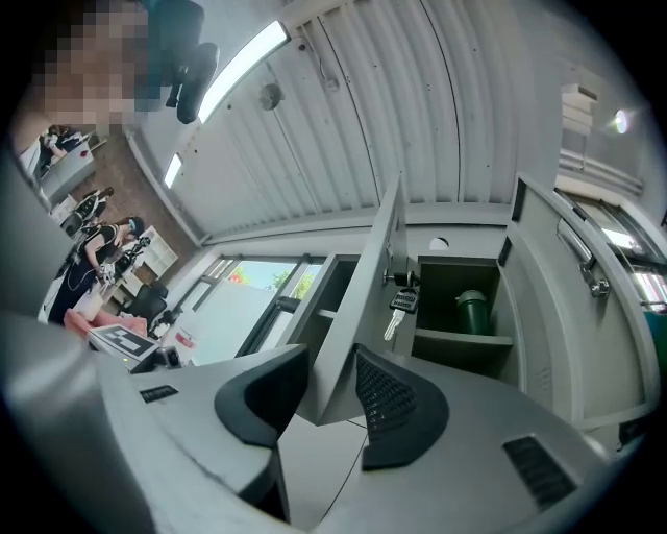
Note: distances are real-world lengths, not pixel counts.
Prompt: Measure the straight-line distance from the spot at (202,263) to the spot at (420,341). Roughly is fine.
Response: 3.9 m

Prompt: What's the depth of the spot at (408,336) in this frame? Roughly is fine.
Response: 0.3 m

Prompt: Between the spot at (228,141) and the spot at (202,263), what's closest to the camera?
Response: the spot at (228,141)

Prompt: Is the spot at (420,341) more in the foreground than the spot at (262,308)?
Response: yes

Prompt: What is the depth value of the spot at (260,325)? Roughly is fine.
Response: 1.3 m

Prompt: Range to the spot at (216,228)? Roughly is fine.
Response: 3.1 m

